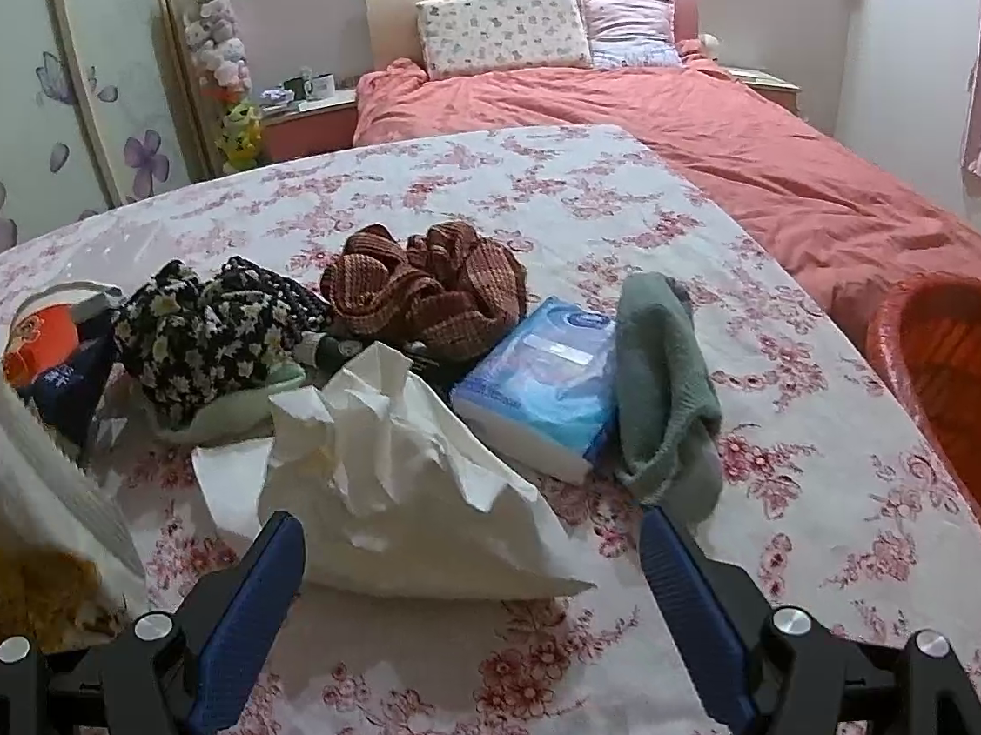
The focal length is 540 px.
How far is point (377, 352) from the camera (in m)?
0.160
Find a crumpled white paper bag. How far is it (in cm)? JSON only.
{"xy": [407, 490], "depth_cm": 13.5}
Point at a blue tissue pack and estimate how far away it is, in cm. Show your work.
Pixel: (547, 385)
Edge pixels: (484, 358), (613, 410)
Span in the image = √((613 - 484)² + (410 - 358)²) = 139 px
Real span ≈ 5.0 cm
Distance from the camera = focal length · real span / span in the image = 540 · 5.0 / 139 = 19.4 cm
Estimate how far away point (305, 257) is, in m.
0.305
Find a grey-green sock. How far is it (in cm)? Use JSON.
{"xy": [668, 394], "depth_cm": 16.6}
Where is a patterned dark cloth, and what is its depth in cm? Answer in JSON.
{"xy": [216, 333], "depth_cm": 18.2}
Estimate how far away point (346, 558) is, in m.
0.139
